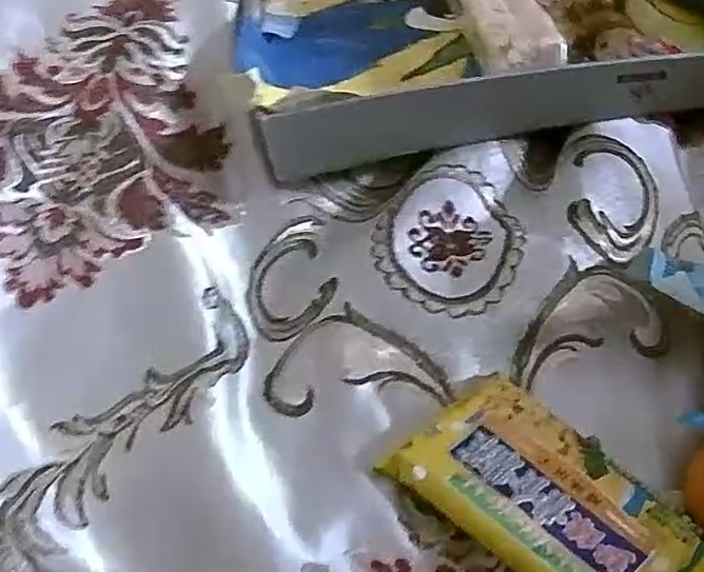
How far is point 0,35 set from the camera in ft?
1.235

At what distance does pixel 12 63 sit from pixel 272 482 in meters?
0.267

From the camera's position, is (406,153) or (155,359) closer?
(155,359)

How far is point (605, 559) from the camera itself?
213 mm

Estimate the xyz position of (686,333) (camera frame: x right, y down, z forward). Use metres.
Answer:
(0.133, 0.015, 0.292)

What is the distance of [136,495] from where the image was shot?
249 mm

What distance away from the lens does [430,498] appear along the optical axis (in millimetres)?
241

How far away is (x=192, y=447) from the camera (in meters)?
0.257

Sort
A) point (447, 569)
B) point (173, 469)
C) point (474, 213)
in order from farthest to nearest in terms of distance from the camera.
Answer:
point (474, 213), point (173, 469), point (447, 569)

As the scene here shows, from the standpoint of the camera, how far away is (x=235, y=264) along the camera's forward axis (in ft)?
1.141

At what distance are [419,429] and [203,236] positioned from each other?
0.140m

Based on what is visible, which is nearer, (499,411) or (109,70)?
(499,411)

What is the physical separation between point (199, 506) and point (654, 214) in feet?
0.711

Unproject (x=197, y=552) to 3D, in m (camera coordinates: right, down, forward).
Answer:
(-0.049, 0.082, 0.230)

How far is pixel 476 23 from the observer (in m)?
0.378

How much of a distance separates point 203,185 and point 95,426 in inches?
5.49

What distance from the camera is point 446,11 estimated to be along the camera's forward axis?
1.469 feet

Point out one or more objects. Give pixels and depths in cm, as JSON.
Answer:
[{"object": "tray", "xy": [597, 105], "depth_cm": 33.8}]
